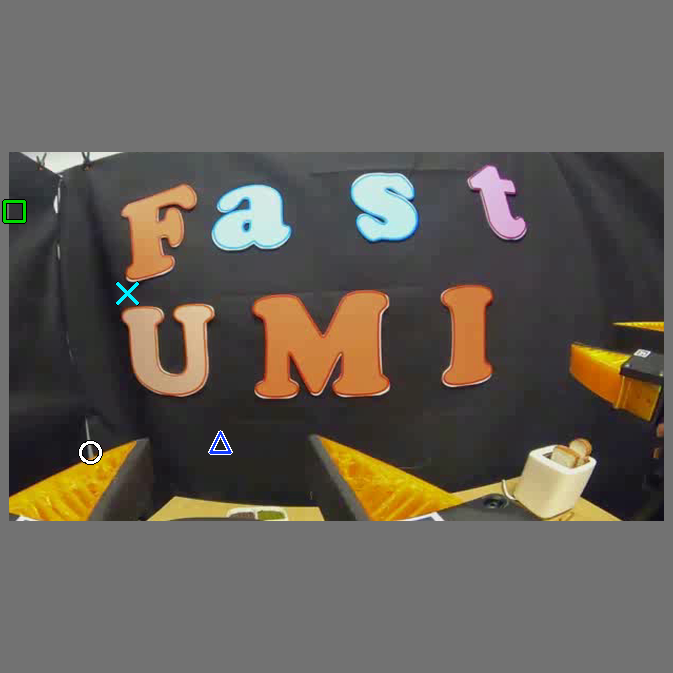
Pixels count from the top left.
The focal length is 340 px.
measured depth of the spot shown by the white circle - 91 centimetres
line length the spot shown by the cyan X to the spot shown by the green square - 53 centimetres
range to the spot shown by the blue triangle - 93 centimetres
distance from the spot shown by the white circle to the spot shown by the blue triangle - 52 centimetres
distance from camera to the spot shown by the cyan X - 91 centimetres
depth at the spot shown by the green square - 63 centimetres
